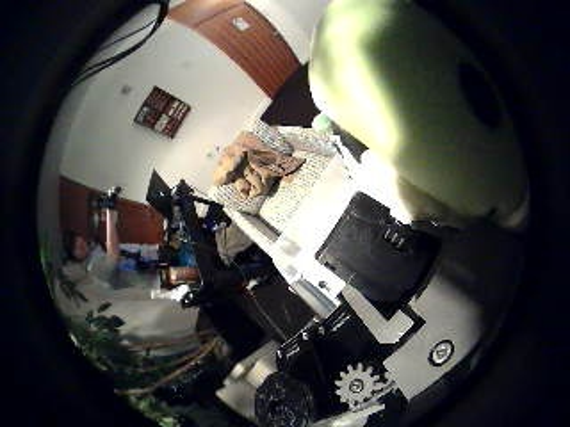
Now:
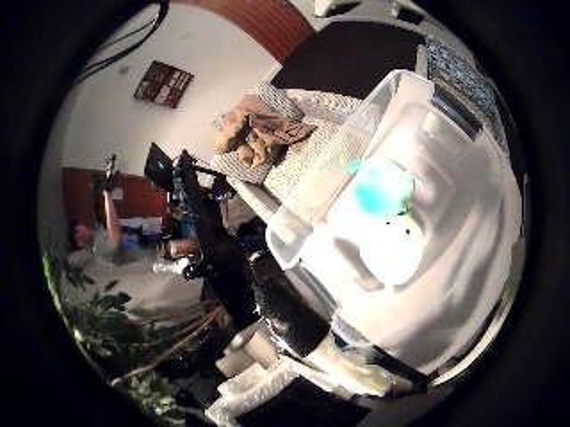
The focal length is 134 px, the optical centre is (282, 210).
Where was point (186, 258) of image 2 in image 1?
[186, 285]
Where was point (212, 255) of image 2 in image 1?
[212, 282]
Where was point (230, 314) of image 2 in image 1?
[229, 344]
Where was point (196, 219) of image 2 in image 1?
[196, 247]
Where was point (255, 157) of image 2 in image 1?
[251, 189]
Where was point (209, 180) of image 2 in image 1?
[205, 210]
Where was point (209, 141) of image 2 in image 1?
[208, 173]
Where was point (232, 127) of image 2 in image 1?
[231, 161]
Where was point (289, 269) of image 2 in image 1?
[293, 281]
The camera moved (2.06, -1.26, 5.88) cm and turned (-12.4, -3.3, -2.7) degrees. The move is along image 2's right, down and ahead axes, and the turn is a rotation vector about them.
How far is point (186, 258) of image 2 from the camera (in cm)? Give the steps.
Match in image 1: (186, 285)
Lens distortion: too large to triangulate
Depth by eye ~ 56.9 cm
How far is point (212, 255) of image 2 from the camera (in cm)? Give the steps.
Match in image 1: (212, 282)
Lens distortion: too large to triangulate
Depth by eye ~ 63.7 cm
